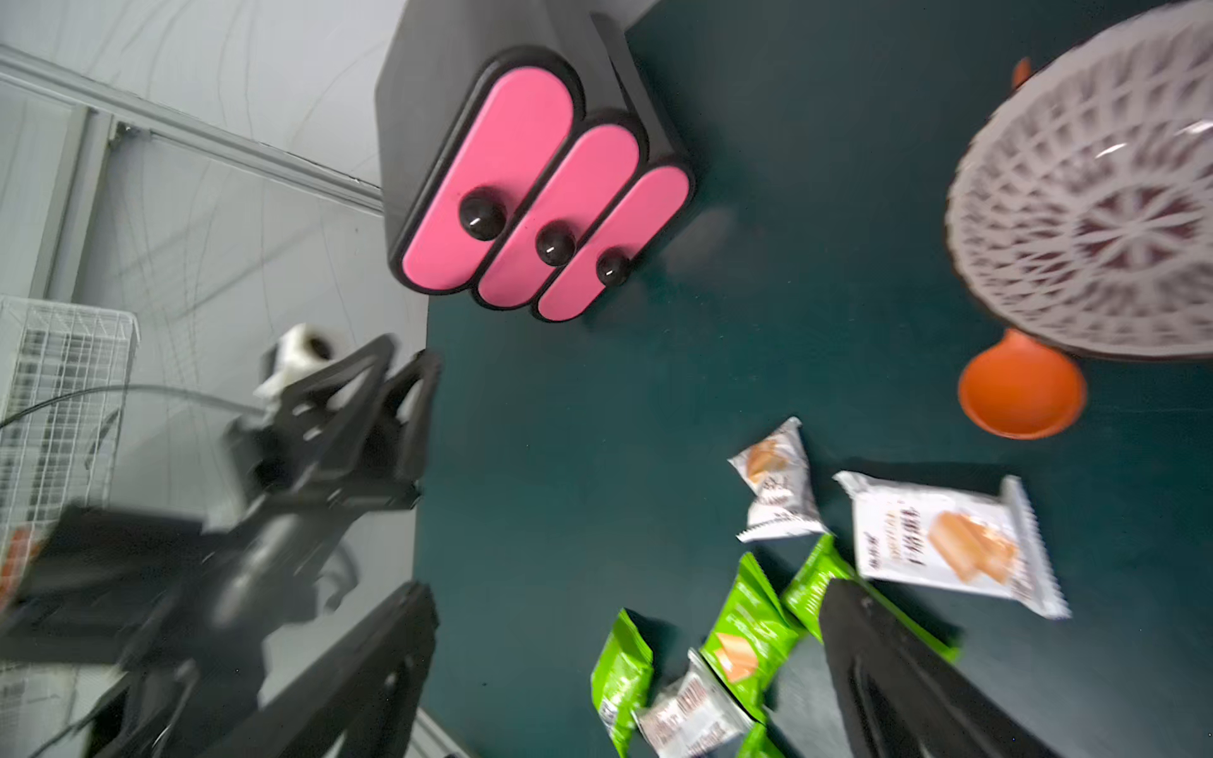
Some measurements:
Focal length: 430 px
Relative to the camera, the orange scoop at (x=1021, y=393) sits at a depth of 204 mm.
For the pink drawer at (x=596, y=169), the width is 47 mm.
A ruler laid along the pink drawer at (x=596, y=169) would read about 180 mm.
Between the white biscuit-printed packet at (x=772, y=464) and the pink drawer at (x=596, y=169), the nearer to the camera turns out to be the white biscuit-printed packet.
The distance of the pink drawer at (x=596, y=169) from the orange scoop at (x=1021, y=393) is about 273 mm.
